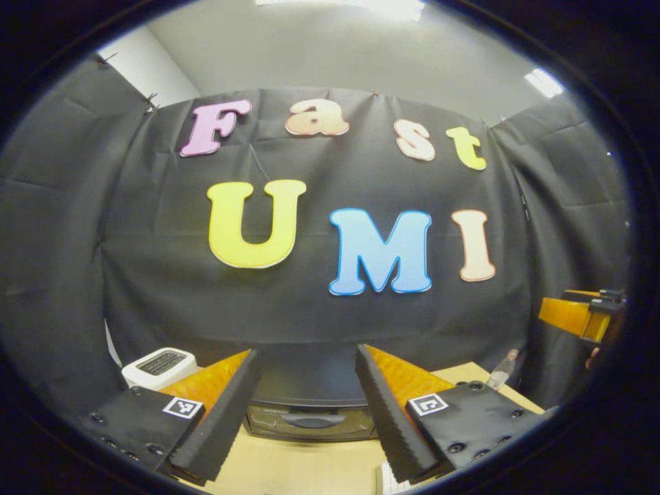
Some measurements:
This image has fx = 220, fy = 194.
From the camera, how far is point (410, 103) in cm? Format: JSON
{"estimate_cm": 62.0}
Is it more than 79 centimeters from the camera to point (306, 243)? Format: JSON
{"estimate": false}
120 centimeters: is point (235, 243) farther than that from the camera? Format: JSON
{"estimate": false}
What distance separates point (460, 177) from the camera in cm? Format: JSON
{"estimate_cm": 56.8}
What's the z-distance of point (196, 317) from the camera in cm? Format: JSON
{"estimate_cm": 46.1}
Along the viewing direction, how far away is point (220, 411) in cm? Format: JSON
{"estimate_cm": 5.6}
